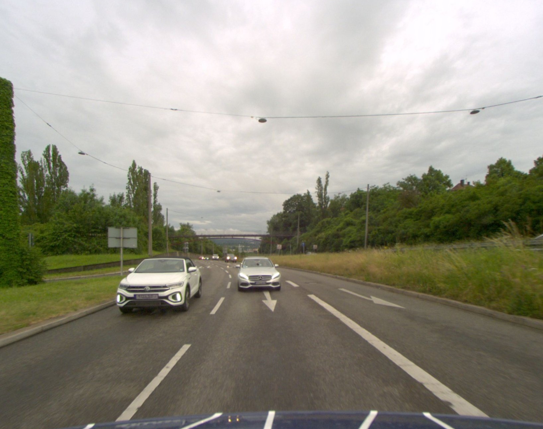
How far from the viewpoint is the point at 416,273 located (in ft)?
37.6

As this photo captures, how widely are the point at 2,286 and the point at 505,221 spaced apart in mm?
38633

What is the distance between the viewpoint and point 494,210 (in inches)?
1131

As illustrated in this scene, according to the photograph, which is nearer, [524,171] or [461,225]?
[461,225]

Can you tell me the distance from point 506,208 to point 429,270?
2382cm

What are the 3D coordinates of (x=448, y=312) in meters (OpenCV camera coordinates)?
(4.93, 2.75, 8.05)

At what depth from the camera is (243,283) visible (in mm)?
11917

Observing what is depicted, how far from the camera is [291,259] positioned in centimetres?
3584

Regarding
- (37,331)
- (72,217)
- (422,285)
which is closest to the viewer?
(37,331)

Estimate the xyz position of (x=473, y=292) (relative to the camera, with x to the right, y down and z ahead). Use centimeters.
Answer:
(560, 219, 810)

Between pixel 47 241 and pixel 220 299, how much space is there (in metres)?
36.4

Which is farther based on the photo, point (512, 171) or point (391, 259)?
point (512, 171)

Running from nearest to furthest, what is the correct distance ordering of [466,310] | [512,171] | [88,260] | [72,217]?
1. [466,310]
2. [88,260]
3. [72,217]
4. [512,171]

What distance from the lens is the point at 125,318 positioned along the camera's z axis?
7783 millimetres

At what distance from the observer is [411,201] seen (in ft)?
161

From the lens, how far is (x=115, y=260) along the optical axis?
3323cm

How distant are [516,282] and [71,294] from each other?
1454 cm

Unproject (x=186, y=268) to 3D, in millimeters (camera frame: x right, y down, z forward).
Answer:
(-2612, 1693, 9136)

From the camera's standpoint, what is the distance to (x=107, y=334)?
6.22 metres

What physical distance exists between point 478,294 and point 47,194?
94253 mm

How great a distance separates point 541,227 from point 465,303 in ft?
75.4

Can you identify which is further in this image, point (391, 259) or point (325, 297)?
point (391, 259)

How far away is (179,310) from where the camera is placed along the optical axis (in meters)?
7.68
